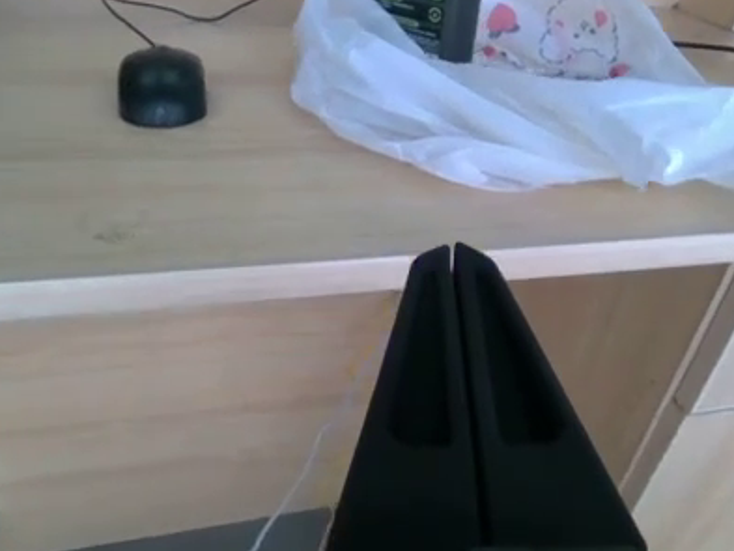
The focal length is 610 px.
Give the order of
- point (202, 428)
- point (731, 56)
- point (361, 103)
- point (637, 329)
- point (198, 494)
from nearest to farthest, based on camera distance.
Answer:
point (361, 103) < point (637, 329) < point (731, 56) < point (202, 428) < point (198, 494)

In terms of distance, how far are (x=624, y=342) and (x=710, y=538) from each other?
9.31 inches

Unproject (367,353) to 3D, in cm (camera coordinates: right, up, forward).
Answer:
(-0.1, -12.7, 97.1)

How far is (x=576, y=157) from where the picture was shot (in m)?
0.30

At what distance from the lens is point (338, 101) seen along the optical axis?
1.176ft

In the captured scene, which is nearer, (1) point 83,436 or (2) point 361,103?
(2) point 361,103

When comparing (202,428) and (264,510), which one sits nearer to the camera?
(202,428)

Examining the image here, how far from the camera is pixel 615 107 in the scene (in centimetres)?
25.7

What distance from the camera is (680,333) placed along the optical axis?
1.290 feet

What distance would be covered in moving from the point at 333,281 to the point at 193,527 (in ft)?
3.46

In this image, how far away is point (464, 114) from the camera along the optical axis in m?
0.32

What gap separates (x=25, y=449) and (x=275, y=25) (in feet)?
2.54

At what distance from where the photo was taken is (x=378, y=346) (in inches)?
37.99

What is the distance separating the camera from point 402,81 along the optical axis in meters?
0.33

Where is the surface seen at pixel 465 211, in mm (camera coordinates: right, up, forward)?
(50, 32, 312)

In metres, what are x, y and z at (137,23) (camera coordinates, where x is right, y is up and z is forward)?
(-0.195, 0.213, 0.534)

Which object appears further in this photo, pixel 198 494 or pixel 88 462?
pixel 198 494

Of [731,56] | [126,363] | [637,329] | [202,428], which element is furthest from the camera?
[202,428]

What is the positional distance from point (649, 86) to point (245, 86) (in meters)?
0.28

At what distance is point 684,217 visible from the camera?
1.042 ft

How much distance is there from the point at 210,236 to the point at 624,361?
0.33m

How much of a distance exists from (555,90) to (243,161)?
0.563ft

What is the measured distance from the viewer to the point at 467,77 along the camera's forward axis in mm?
313
